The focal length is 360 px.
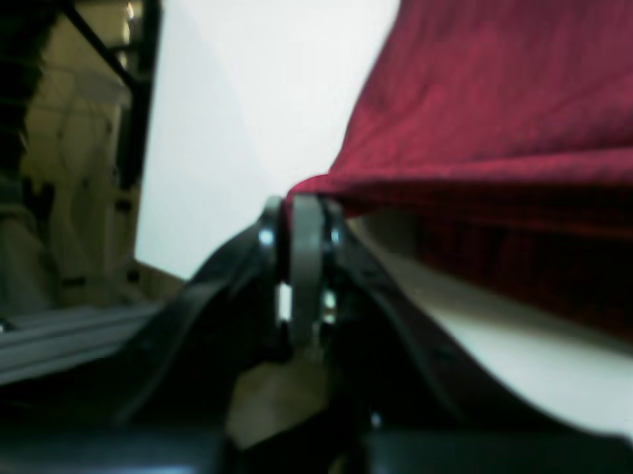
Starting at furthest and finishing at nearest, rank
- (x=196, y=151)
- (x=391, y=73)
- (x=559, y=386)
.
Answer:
(x=196, y=151), (x=391, y=73), (x=559, y=386)

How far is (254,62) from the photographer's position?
0.670 feet

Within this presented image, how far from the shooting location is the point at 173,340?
0.06 m

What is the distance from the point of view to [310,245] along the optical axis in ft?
0.33

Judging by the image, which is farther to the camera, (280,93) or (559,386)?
(280,93)

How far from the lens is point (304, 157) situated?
181 millimetres

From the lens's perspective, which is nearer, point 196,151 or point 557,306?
point 557,306

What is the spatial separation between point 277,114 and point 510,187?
12.0 centimetres

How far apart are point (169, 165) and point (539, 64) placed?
217 mm

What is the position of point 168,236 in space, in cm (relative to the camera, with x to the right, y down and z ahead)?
(-10.4, -0.1, 24.4)

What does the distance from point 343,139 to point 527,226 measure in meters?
0.08

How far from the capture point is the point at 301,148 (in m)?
0.18

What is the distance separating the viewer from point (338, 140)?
0.17m

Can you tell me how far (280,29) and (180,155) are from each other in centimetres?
10.4

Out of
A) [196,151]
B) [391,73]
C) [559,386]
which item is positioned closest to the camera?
[559,386]

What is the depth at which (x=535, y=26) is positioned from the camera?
0.13 m

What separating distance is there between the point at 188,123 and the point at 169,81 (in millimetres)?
44

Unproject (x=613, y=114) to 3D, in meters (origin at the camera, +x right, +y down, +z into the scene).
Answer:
(0.092, -0.038, 0.117)

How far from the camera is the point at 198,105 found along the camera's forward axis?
23.2 cm

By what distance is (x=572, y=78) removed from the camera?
0.12 metres

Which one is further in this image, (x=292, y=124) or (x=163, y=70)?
(x=163, y=70)

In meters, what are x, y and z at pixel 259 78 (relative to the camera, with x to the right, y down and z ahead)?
(-0.033, -0.090, 0.202)

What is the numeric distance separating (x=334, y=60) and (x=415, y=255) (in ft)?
0.33
